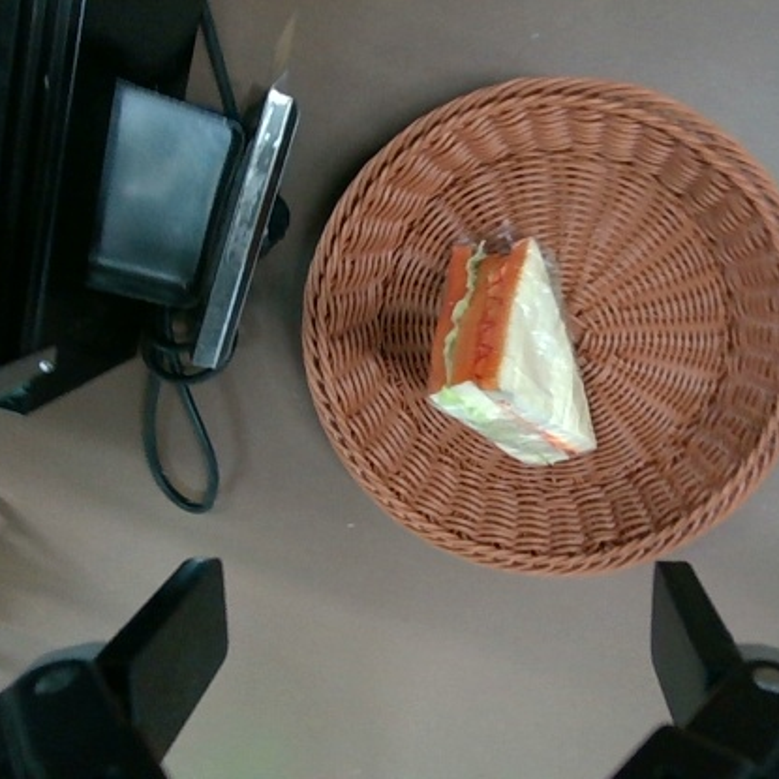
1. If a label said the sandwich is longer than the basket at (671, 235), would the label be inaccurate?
Yes
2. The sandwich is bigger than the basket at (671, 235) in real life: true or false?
False
